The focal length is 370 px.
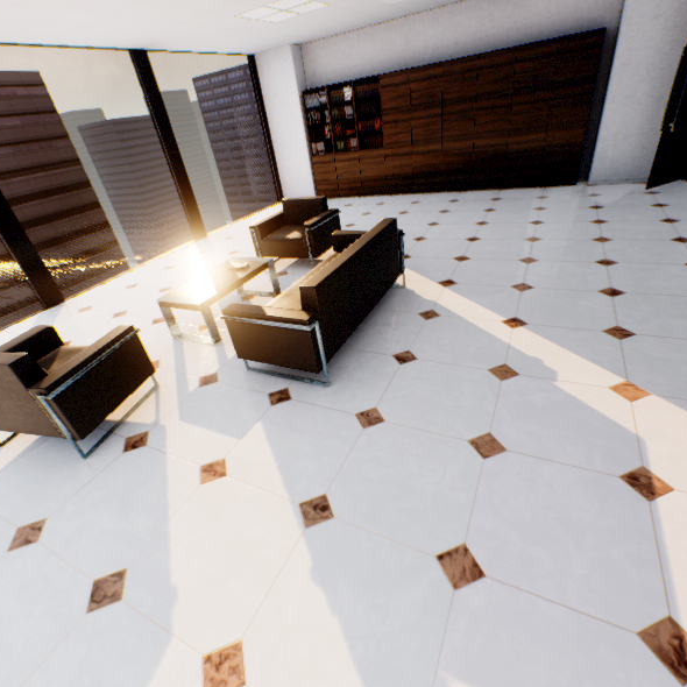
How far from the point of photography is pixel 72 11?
154 inches

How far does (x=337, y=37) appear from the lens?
7.71 meters

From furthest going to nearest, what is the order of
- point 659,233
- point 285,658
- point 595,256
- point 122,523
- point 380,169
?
point 380,169 → point 659,233 → point 595,256 → point 122,523 → point 285,658

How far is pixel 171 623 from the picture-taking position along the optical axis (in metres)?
1.59

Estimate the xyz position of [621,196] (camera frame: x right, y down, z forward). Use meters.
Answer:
(4.38, -2.32, 6.04)

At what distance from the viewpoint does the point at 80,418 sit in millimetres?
2431

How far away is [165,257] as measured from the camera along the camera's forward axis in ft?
21.9

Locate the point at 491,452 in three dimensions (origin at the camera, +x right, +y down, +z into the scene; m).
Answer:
(0.86, 0.63, 2.15)

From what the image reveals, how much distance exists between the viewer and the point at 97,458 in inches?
99.7

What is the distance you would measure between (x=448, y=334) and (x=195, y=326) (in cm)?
270

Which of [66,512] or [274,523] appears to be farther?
[66,512]

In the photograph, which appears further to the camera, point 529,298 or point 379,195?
point 379,195

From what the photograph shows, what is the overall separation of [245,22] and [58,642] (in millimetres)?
7154

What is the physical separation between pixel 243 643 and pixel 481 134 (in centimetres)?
821

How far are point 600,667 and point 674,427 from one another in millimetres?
1444

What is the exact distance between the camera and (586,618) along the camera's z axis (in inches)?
56.3

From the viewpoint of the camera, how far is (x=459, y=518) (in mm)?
1837

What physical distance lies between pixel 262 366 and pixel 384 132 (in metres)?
6.67

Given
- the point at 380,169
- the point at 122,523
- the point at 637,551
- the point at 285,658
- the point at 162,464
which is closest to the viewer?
the point at 285,658

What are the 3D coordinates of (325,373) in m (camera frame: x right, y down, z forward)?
(-0.14, 0.23, 2.81)

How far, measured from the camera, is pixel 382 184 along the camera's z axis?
8.43 metres

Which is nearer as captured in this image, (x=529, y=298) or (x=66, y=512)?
(x=66, y=512)

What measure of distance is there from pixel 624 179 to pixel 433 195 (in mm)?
3259
